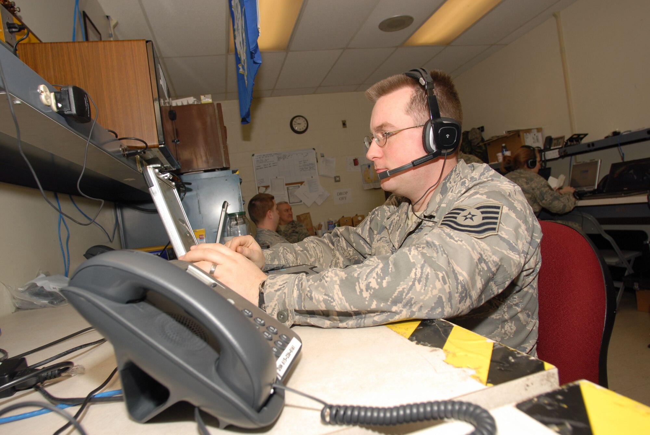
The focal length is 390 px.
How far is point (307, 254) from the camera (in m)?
1.012
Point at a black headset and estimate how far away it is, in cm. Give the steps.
Pixel: (436, 124)
Opposite edges: (419, 68), (446, 155)
Size in the image = sqrt((446 - 419)**2 + (155 - 68)**2) = 91 px
Physical size ~ 18.7 cm
Depth = focal length * physical size / size in the image = 390 * 18.7 / 91 = 80.1 cm
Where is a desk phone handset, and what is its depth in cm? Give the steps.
Pixel: (184, 338)
Opposite edges: (75, 272), (282, 397)
Size in the image = sqrt((282 - 75)**2 + (397 - 272)**2) = 242 px
Physical size ~ 20.3 cm
Depth = focal length * physical size / size in the image = 390 * 20.3 / 242 = 32.7 cm
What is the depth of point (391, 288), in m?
0.497
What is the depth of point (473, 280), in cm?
51.6
